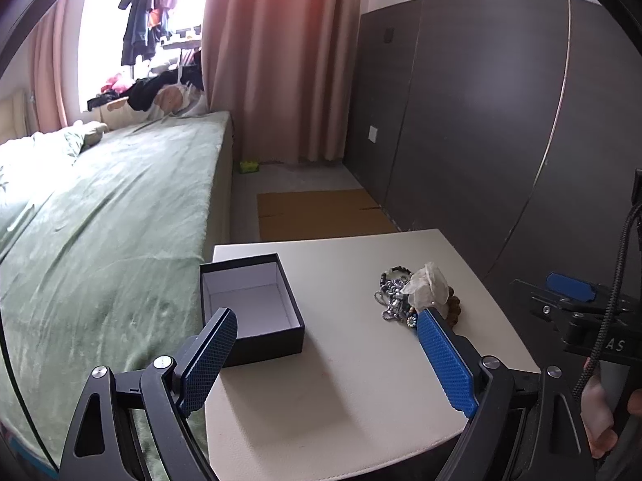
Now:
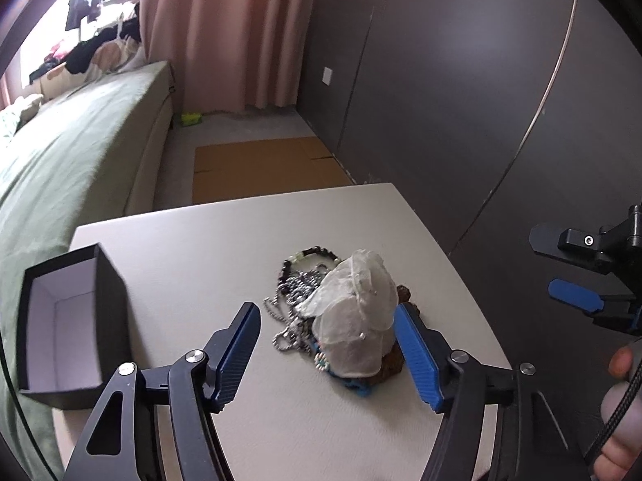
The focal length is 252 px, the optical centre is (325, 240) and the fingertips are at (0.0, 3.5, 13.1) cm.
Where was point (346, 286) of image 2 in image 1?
[423, 280]
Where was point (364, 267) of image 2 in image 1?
[431, 271]
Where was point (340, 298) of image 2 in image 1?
[421, 285]
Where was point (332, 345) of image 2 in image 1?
[419, 308]
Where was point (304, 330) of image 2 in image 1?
[399, 307]
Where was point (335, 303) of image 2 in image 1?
[419, 287]
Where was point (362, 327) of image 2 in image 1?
[432, 300]
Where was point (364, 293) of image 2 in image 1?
[432, 284]
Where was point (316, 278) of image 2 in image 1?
[403, 281]
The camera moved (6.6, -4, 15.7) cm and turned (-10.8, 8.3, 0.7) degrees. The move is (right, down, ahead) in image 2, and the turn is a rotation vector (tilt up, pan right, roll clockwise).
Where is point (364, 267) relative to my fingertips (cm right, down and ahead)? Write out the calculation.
Match in image 1: (431, 271)
Lens distortion: too large to triangulate
Depth by eye ≈ 17.1 cm
Right of the camera = (x - centre x) × depth / focal length = (364 - 325) × 17.1 / 252 = 2.6 cm
Down from the camera = (y - centre y) × depth / focal length = (267 - 240) × 17.1 / 252 = 1.8 cm
Offset = (right, down, depth) - fingertips = (2.6, 1.8, 17.1) - (0.0, 3.5, 13.1) = (2.6, -1.7, 4.0) cm
Between the fingers? no
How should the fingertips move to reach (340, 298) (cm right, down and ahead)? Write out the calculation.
Match in image 1: (421, 285)
Lens distortion: too large to triangulate
Depth by eye ≈ 15.8 cm
Right of the camera = (x - centre x) × depth / focal length = (340 - 325) × 15.8 / 252 = 0.9 cm
Down from the camera = (y - centre y) × depth / focal length = (298 - 240) × 15.8 / 252 = 3.6 cm
Offset = (right, down, depth) - fingertips = (0.9, 3.6, 15.8) - (0.0, 3.5, 13.1) = (0.9, 0.1, 2.7) cm
Between the fingers? no
